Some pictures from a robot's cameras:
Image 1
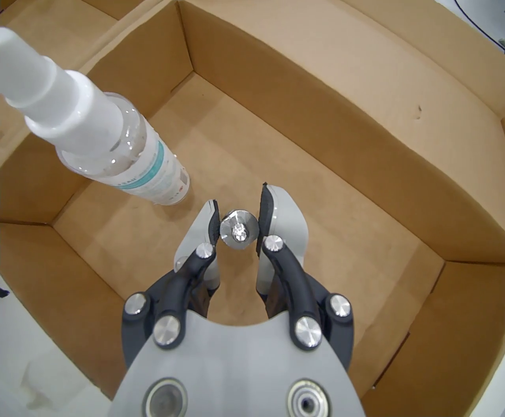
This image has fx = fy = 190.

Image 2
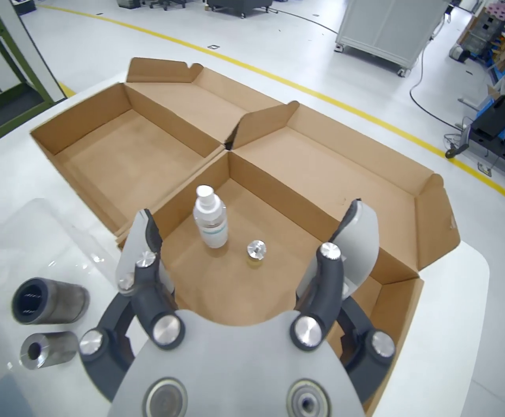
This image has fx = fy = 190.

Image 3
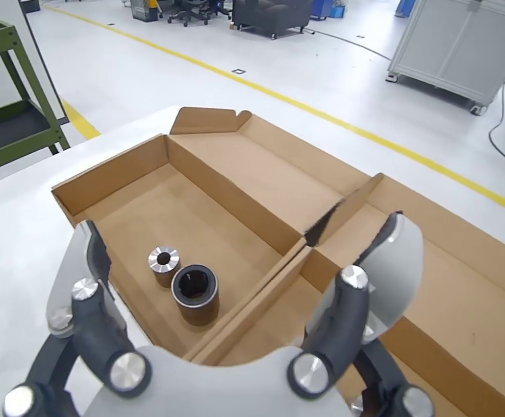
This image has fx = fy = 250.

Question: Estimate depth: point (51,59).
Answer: Approximately 2550 millimeters

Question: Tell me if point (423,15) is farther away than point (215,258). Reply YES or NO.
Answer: YES

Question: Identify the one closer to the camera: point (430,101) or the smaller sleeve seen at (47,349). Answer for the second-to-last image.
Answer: The smaller sleeve seen at (47,349)

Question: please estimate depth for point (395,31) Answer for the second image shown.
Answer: Approximately 1561 millimeters

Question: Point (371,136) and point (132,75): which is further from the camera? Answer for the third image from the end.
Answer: Point (132,75)

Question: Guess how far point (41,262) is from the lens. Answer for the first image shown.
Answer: Approximately 124 millimeters

